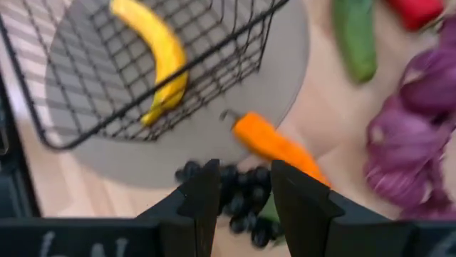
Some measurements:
Which way should the cucumber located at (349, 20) be pushed to move it toward the nearest side edge of the photo, right or left? right
If I tell you to grab whichever is farther left in the image, which do you take, the red pepper located at (418, 18) or the cucumber? the cucumber
